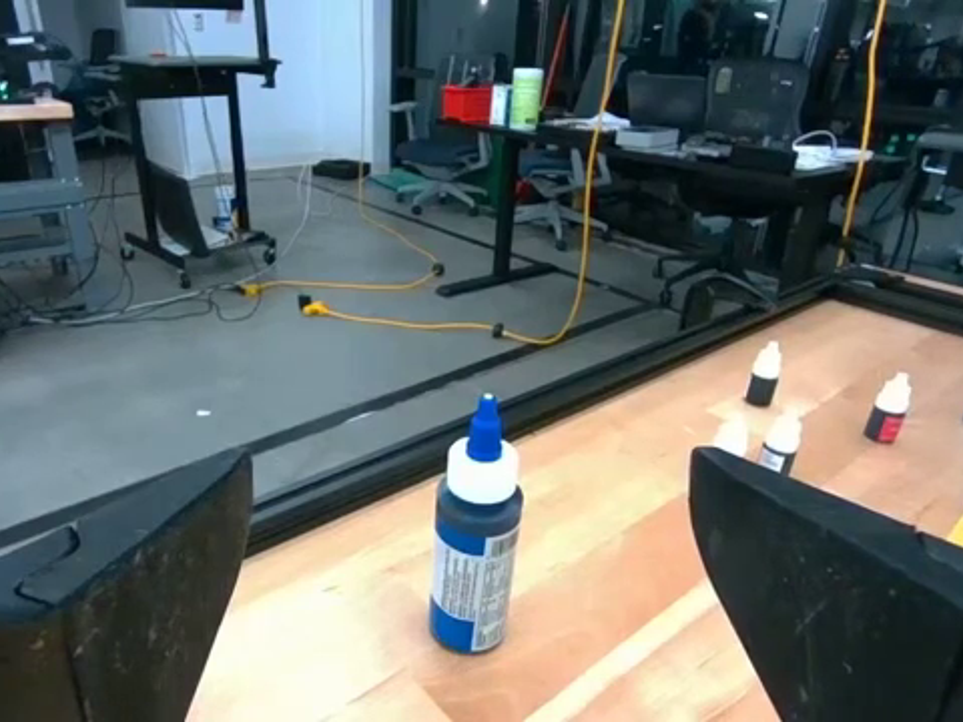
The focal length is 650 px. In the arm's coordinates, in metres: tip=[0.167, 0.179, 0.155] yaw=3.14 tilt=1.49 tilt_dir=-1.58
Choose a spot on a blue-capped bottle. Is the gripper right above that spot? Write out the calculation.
Blue-capped bottle: at (478, 494)
Going straight down, the gripper lands: below the picture
Gap right in the picture ≈ 0.018 m
Gap up in the picture ≈ 0.110 m
Picture right, in the arm's axes = (cos(yaw), sin(yaw)) = (cos(3.14), sin(3.14)) = (-1.000, 0.002)
Picture up, in the arm's axes = (-sin(yaw), cos(yaw)) = (-0.002, -1.000)
Move = gap right × picture right + gap up × picture up = 0.018 × (-1.000, 0.002) + 0.110 × (-0.002, -1.000) = (-0.018, -0.110) m
New position = tip + move = (0.167, 0.179) + (-0.018, -0.110) = (0.149, 0.069) m
Distance to move = √((-0.018)² + (-0.110)²) = 0.111 m
Lined up (within 0.02 m)? 0.111 ≥ 0.02, so no
